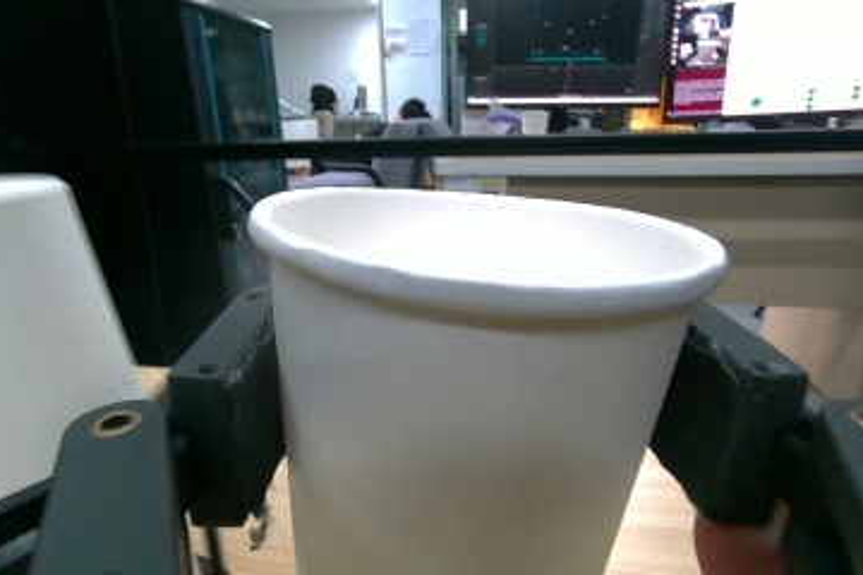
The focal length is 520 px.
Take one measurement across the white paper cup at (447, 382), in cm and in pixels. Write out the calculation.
True size ≈ 5.2 cm
Endpoints: (284, 382), (667, 382)
Apparent size = 667 − 284 = 383 px
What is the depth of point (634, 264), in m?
0.094
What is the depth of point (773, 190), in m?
1.292
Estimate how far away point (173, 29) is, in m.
1.226
